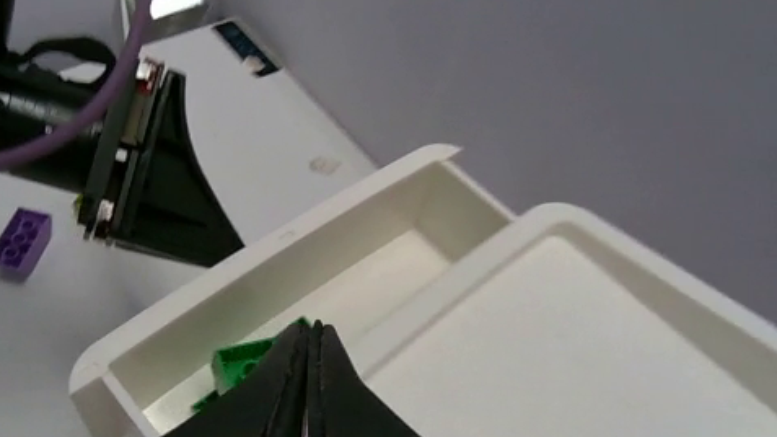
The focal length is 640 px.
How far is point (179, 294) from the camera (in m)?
0.323
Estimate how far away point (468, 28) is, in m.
0.522
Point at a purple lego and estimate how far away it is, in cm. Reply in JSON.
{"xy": [17, 251], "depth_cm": 55.7}
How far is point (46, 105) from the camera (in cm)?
32.4
